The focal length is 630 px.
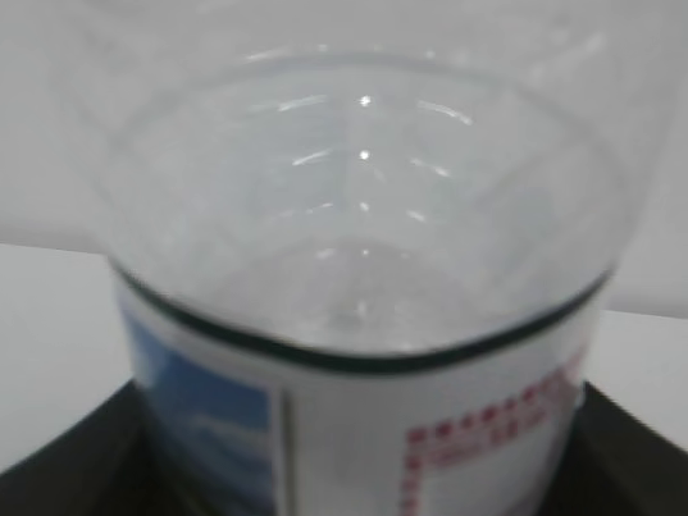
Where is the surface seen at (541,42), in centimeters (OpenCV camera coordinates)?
(10.3, -11.2, 32.2)

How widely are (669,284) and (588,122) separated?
0.422 feet

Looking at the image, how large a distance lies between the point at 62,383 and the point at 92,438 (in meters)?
0.28

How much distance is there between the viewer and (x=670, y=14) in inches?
11.90

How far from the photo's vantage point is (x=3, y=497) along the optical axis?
6.9 centimetres

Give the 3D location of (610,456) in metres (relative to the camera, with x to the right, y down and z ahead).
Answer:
(0.031, 0.023, 0.075)

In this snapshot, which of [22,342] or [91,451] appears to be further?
[22,342]

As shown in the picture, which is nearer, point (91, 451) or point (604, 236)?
point (91, 451)

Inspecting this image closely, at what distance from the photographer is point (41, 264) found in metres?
0.42

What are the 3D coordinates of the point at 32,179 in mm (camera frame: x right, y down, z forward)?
(-203, -51, 416)

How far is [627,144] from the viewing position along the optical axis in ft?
1.12

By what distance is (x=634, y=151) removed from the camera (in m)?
0.34

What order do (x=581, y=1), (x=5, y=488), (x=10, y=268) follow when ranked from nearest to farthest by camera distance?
(x=5, y=488), (x=581, y=1), (x=10, y=268)

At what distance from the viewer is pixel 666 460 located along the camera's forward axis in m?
0.07

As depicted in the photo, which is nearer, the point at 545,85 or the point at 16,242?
the point at 545,85

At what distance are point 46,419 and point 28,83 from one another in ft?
0.64

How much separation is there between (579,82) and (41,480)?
322 millimetres

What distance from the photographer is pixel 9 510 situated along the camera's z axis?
67 millimetres

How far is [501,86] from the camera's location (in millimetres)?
335

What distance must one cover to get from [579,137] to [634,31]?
59 millimetres

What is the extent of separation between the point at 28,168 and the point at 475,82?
0.29 meters

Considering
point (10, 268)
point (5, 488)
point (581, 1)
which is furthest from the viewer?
point (10, 268)

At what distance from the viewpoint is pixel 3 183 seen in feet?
1.38
